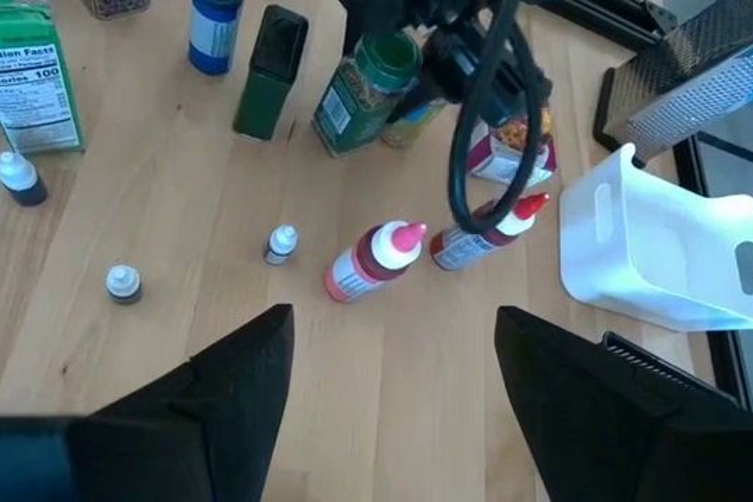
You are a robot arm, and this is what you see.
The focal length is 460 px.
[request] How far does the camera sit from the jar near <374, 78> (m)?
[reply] I'd say 0.304 m.
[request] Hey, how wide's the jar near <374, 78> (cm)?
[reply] About 4.8 cm.
